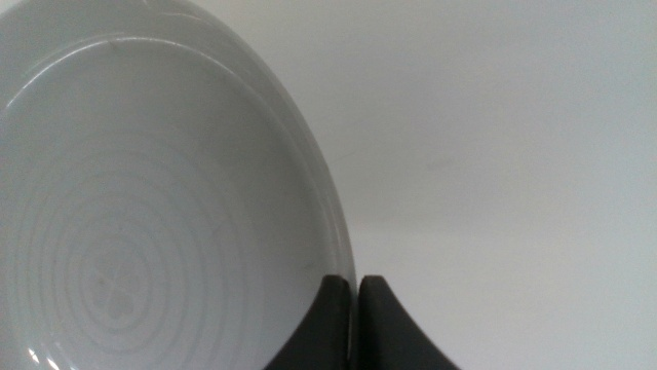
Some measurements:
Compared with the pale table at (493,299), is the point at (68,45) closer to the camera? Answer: Yes.
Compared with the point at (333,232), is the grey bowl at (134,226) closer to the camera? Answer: Yes.
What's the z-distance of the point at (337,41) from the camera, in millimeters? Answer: Approx. 284 mm.
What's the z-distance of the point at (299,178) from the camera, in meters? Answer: Approx. 0.278 m.
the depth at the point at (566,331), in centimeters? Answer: Approx. 22.3 cm.
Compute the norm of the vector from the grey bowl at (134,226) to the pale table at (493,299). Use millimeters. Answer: Approx. 173 mm.
